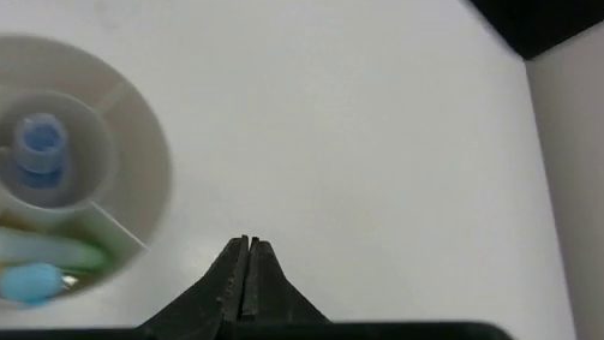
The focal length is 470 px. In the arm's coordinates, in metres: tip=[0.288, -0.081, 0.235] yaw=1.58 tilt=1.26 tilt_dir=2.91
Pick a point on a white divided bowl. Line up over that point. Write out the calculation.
White divided bowl: at (124, 208)
Spot straight below the gripper: (68, 300)
Gap right in the picture ≈ 0.008 m
Gap up in the picture ≈ 0.050 m
Picture right, in the arm's axes = (cos(yaw), sin(yaw)) = (cos(1.58), sin(1.58)) = (-0.009, 1.000)
Picture up, in the arm's axes = (-sin(yaw), cos(yaw)) = (-1.000, -0.009)
Move = gap right × picture right + gap up × picture up = 0.008 × (-0.009, 1.000) + 0.050 × (-1.000, -0.009) = (-0.050, 0.008) m
Target = tip + move = (0.288, -0.081) + (-0.050, 0.008) = (0.238, -0.073) m
Length of the move = √((-0.050)² + 0.008²) = 0.051 m
Lined up before moving (within 0.02 m)? 0.051 ≥ 0.02, so no
